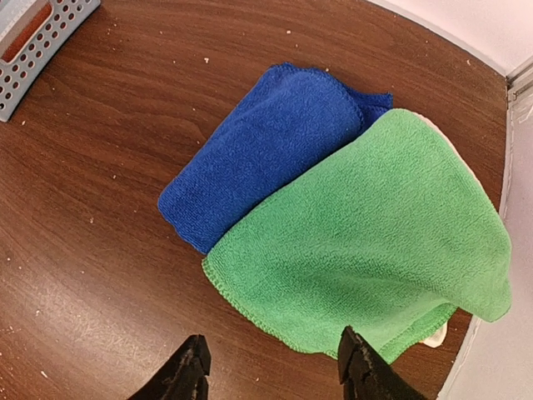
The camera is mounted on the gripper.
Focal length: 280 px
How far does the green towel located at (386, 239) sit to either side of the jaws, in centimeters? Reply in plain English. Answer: I need to move sideways to line up with the green towel located at (386, 239), and the move is 5.8 cm to the right.
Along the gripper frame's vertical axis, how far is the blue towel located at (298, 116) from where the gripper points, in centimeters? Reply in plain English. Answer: For the arm to point straight at the blue towel located at (298, 116), its up/down shift in gripper coordinates is 6.5 cm up.
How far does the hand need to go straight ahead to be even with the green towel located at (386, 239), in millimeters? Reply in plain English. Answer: The remaining forward travel before the fingers are even with the green towel located at (386, 239) is 55 mm.
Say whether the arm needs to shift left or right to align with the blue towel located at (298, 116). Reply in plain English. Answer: Horizontally, the blue towel located at (298, 116) is offset from the gripper to the right.
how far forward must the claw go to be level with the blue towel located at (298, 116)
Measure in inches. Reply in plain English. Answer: To be level with the blue towel located at (298, 116), the gripper must still advance 4.7 in.
